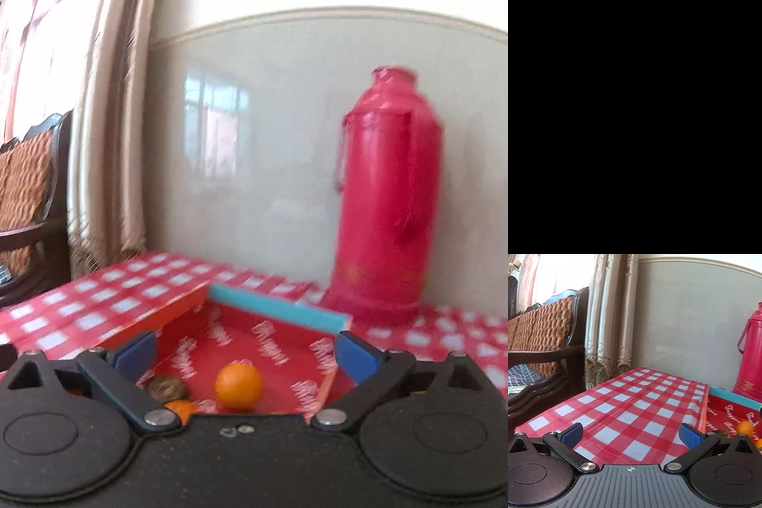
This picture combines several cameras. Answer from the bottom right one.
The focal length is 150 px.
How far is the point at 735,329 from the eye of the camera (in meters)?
0.450

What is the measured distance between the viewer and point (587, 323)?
1.976 ft

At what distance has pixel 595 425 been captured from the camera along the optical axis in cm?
23.7

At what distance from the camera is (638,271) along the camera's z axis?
56.5 cm

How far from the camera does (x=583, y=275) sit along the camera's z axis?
79.7cm

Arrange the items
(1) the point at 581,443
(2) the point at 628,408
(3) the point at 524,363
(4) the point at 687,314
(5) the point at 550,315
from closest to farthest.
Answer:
(1) the point at 581,443, (2) the point at 628,408, (3) the point at 524,363, (4) the point at 687,314, (5) the point at 550,315

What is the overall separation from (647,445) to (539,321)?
3.354ft

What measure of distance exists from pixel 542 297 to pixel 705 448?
5.609ft

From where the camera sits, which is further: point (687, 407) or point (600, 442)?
point (687, 407)

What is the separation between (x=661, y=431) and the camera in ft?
0.795

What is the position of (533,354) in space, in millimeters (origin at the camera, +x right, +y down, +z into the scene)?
(-365, -102, 427)

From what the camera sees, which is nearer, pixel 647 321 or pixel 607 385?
pixel 607 385

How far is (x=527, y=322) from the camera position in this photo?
886mm

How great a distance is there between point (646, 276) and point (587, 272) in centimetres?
52.3

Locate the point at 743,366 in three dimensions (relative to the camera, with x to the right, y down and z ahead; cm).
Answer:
(36.3, -5.5, 39.1)

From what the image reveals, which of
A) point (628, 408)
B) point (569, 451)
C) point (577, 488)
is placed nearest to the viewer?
point (577, 488)

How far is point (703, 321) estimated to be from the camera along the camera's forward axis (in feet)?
1.662

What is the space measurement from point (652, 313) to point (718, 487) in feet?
2.154

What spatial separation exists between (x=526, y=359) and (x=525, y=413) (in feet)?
0.719

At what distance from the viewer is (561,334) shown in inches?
25.28

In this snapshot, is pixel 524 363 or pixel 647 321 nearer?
pixel 524 363

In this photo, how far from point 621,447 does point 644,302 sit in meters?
0.609

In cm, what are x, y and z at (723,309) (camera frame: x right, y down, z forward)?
(35.0, -28.9, 45.3)
